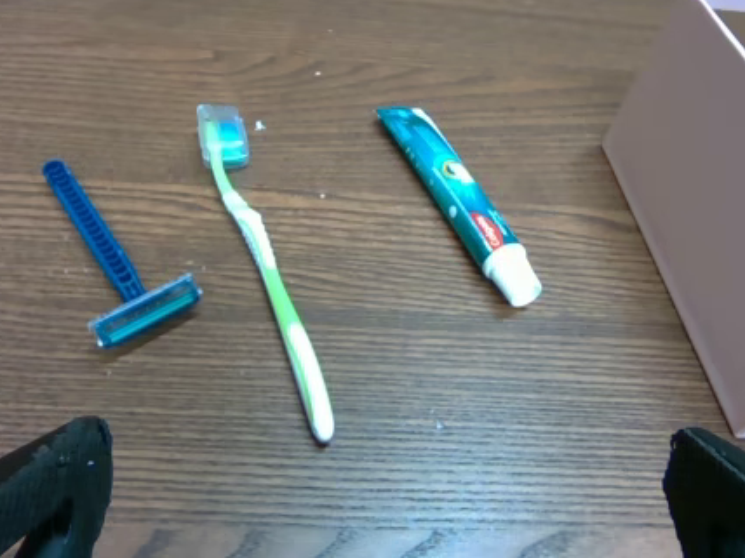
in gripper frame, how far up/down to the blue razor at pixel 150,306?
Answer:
0.051 meters down
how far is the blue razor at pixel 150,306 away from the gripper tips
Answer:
0.168 meters
